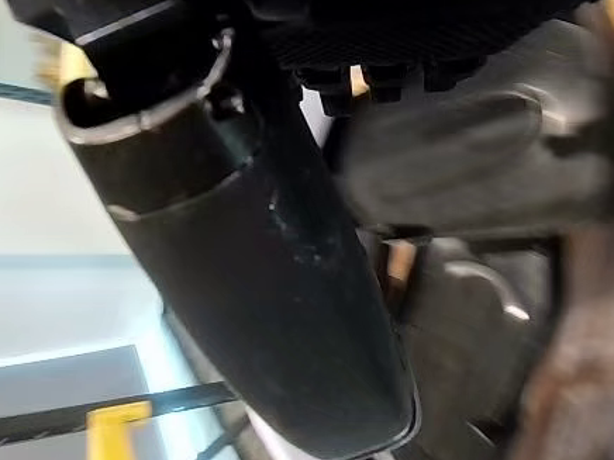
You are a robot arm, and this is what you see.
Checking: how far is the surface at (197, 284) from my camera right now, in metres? 0.071 m.
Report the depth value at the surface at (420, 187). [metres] 0.296 m.
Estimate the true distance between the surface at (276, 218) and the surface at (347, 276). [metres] 0.021 m.
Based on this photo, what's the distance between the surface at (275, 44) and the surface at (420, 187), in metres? 0.247 m.
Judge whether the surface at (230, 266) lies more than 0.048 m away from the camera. Yes.
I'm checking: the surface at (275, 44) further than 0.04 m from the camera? Yes.
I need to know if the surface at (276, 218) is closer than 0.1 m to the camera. Yes.
